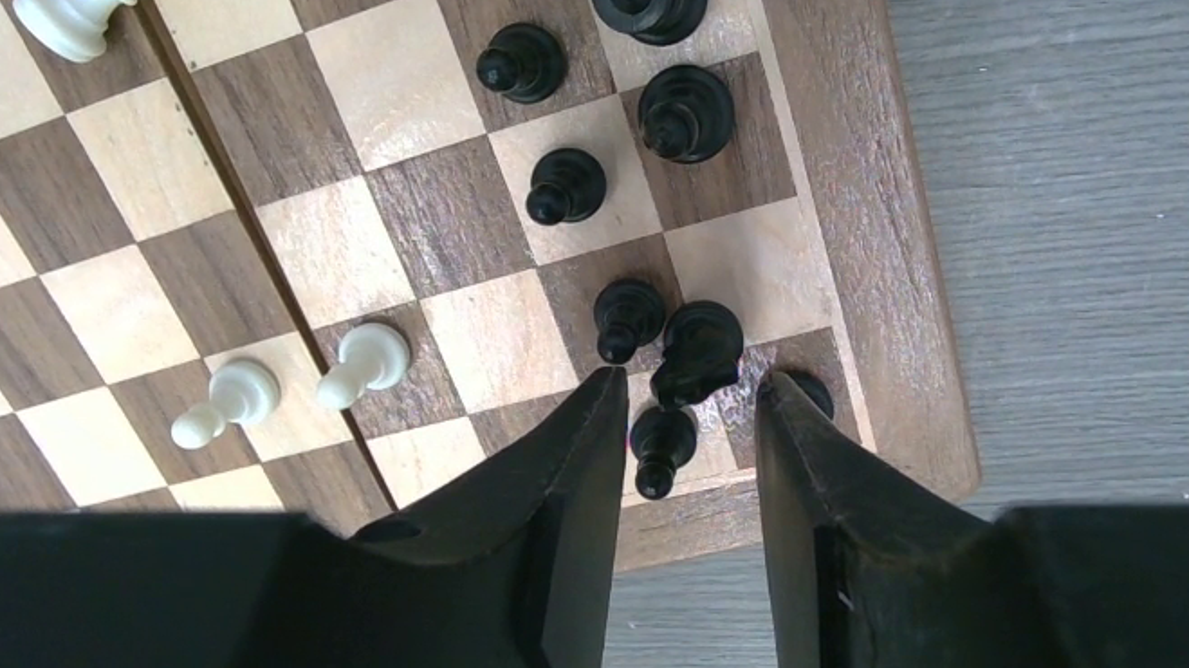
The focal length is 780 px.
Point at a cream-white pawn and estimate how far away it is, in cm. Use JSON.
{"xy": [246, 389], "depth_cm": 18.4}
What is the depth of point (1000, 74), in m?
0.177
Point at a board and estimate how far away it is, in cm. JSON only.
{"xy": [331, 4], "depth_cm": 15.9}
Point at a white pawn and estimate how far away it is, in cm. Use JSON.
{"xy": [65, 13], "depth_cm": 15.1}
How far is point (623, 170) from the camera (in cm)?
16.6
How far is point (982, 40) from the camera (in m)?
0.175
